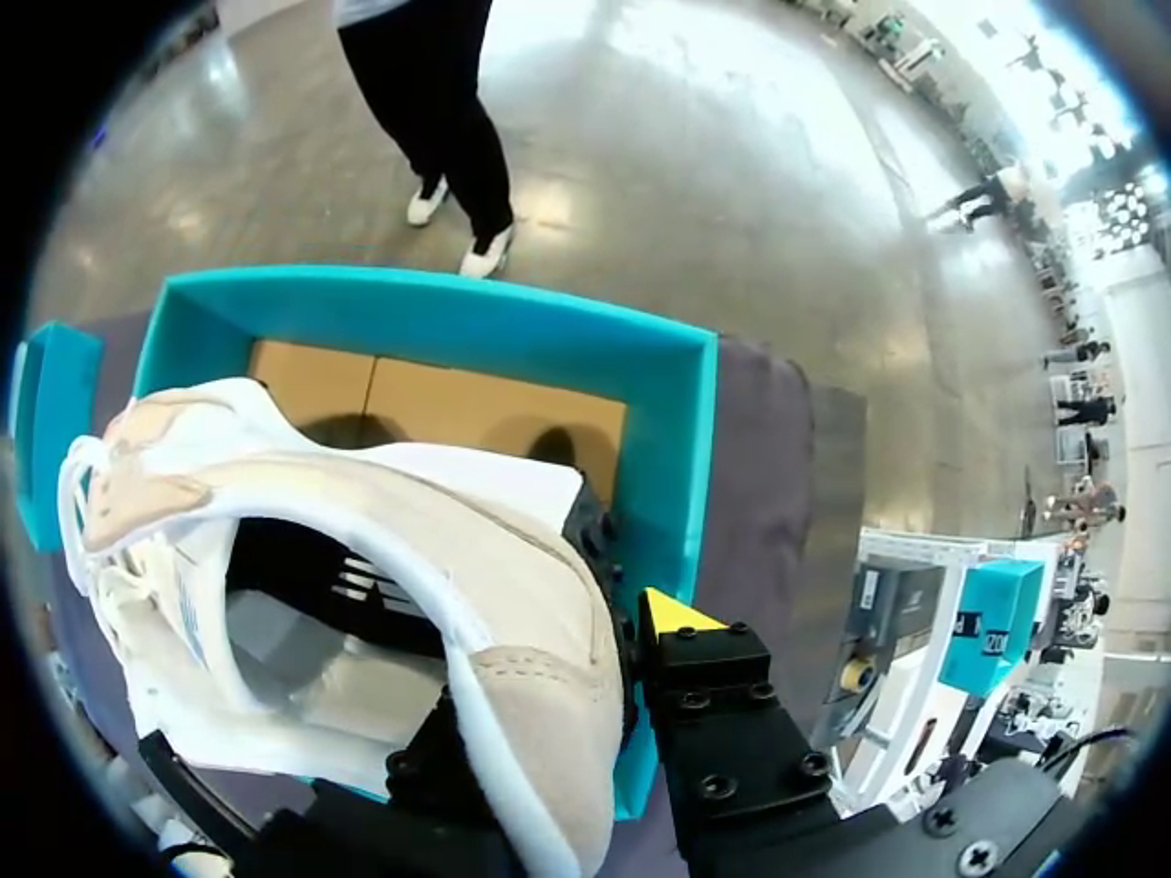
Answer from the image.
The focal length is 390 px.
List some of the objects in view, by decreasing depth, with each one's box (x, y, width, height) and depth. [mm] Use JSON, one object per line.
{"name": "brown cardboard box", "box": [251, 340, 375, 163], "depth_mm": 252}
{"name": "teal box", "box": [134, 265, 583, 554], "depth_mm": 231}

